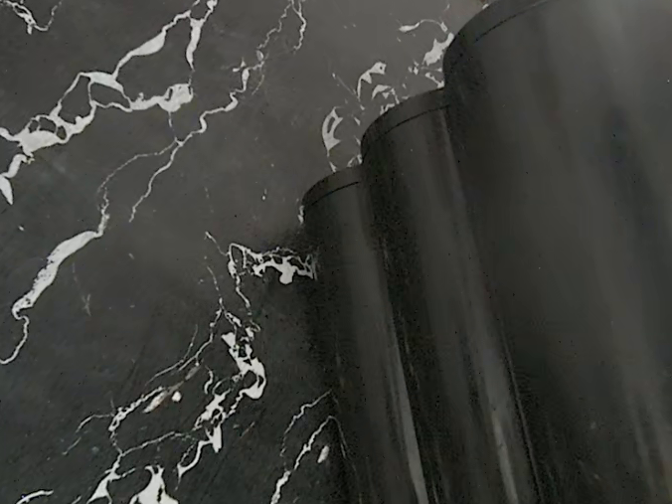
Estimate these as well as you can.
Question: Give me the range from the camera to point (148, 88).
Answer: About 333 mm

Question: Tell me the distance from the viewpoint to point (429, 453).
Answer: About 240 mm

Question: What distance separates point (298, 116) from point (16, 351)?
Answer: About 185 mm

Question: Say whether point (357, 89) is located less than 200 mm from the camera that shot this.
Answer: No

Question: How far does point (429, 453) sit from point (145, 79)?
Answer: About 217 mm

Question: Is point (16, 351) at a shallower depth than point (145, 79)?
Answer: Yes

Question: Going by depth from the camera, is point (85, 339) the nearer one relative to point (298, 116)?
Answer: Yes

